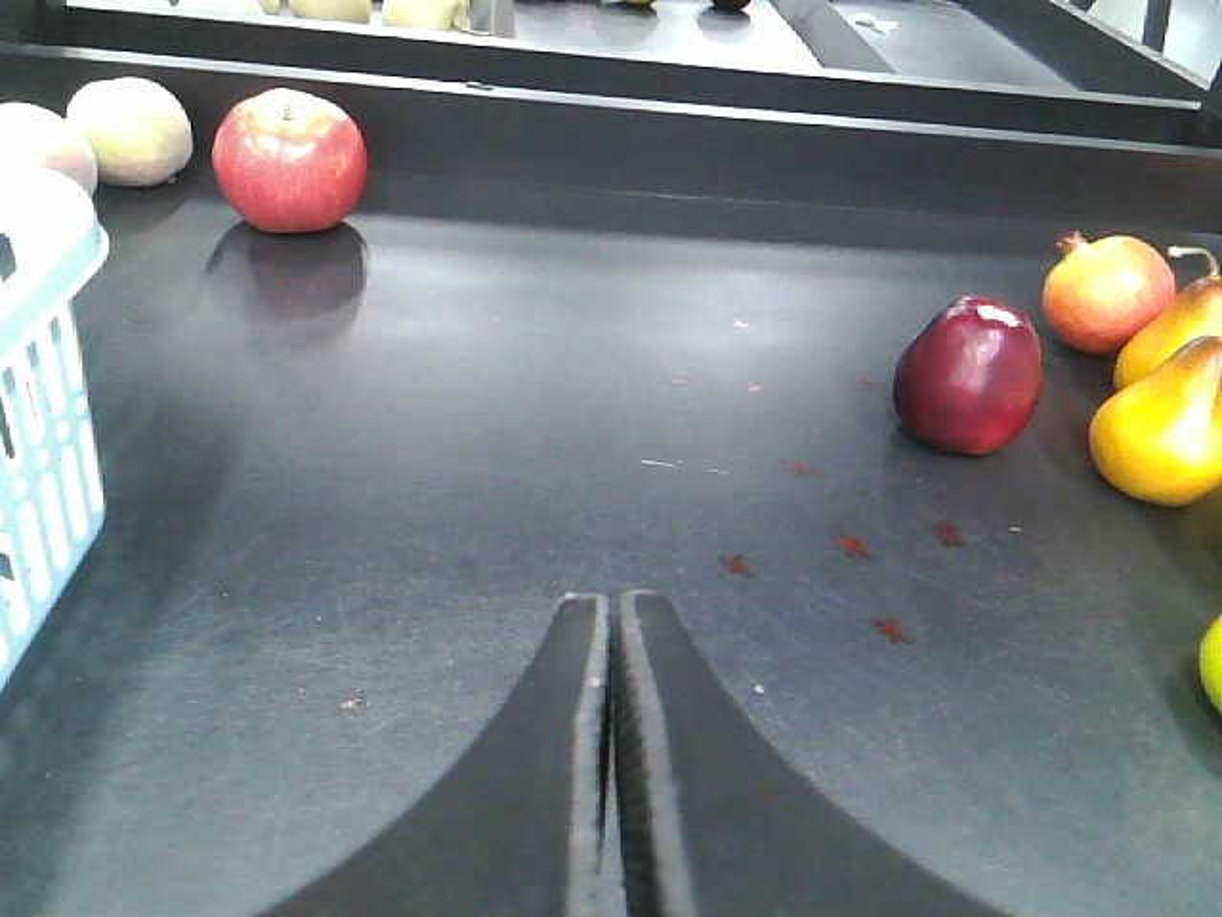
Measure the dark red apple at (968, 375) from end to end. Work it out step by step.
Real size ≈ 8.8 cm
Edges: (968, 297), (968, 453)
Size in the image = 453 - 297 = 156 px
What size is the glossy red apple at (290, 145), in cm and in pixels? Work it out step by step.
Real size ≈ 9.7 cm
Edges: (290, 90), (290, 232)
Size in the image = 232 - 90 = 142 px
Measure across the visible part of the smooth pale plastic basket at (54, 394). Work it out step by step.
Real size ≈ 17.0 cm
Edges: (54, 172), (54, 602)
Size in the image = 602 - 172 = 430 px
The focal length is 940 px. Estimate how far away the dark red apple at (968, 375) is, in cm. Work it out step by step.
Distance from the camera = focal length × real size / size in the image = 940 × 8.8 / 156 = 53.0 cm
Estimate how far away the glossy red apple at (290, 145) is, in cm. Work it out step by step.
Distance from the camera = focal length × real size / size in the image = 940 × 9.7 / 142 = 64.2 cm
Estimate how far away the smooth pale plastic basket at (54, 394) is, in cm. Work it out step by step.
Distance from the camera = focal length × real size / size in the image = 940 × 17.0 / 430 = 37.2 cm
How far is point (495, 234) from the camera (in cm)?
72.2
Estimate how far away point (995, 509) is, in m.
0.517
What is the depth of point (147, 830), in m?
0.325
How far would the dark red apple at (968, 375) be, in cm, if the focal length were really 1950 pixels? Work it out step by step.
Distance from the camera = focal length × real size / size in the image = 1950 × 8.8 / 156 = 110.0 cm
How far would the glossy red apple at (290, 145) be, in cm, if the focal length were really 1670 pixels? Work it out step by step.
Distance from the camera = focal length × real size / size in the image = 1670 × 9.7 / 142 = 114.1 cm
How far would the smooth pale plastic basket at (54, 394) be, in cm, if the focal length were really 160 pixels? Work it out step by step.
Distance from the camera = focal length × real size / size in the image = 160 × 17.0 / 430 = 6.3 cm
